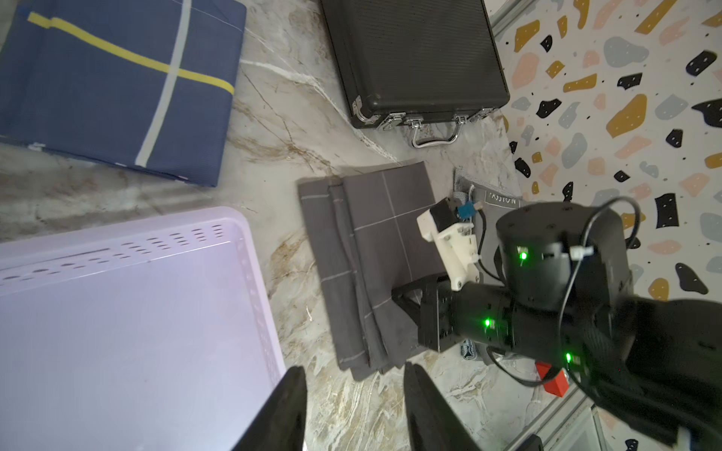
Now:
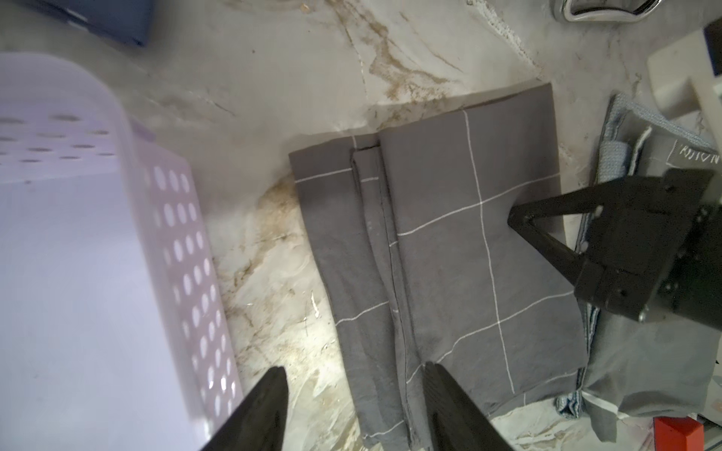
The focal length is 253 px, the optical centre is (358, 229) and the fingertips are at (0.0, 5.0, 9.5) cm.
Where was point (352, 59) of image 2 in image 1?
[314, 177]
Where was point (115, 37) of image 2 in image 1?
[199, 184]
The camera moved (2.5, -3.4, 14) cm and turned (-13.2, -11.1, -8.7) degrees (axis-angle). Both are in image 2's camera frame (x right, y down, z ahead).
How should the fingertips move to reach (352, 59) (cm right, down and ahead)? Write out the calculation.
In image 1: (314, 177)
Lens distortion: small
With the camera's turn undone = (314, 177) rotated by (13.2, 11.1, 8.7) degrees = (376, 110)
Disparity in y = 110 − 59 = 51 px
Pixels from centre = 110 − 229 = -119 px
Depth = (focal length × move down − pixels from centre × move ahead) ÷ disparity = (253 × (-3.4) − (-119) × 14) ÷ 51 = (-860.2 − (-1666)) ÷ 51 = 805.8 ÷ 51 = 15.8 cm
Right of the camera ≈ -0.3 cm
Down from the camera ≈ -9.9 cm
From the fingertips = (right, down, depth) − fingertips = (-0.3, -9.9, 15.8) − (0.0, 5.0, 9.5) = (-0.3, -14.9, 6.3) cm
If I closed now, would that point be between the fingertips? no
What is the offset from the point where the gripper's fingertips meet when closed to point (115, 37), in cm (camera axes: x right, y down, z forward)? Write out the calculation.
In image 1: (199, 184)
Lens distortion: small
With the camera's turn undone = (199, 184) rotated by (13.2, 11.1, 8.7) degrees = (264, 108)
Disparity in x = 264 − 115 = 149 px
Pixels from centre = 264 − 358 = -94 px
Depth = (focal length × move right − pixels from centre × move ahead) ÷ disparity = (253 × 2.5 − (-94) × 14) ÷ 149 = (632.5 − (-1316)) ÷ 149 = 1948.5 ÷ 149 = 13.1 cm
Right of the camera ≈ -12.6 cm
Down from the camera ≈ -9.3 cm
From the fingertips = (right, down, depth) − fingertips = (-12.6, -9.3, 13.1) − (0.0, 5.0, 9.5) = (-12.6, -14.3, 3.6) cm
If I closed now, would that point be between the fingertips? no
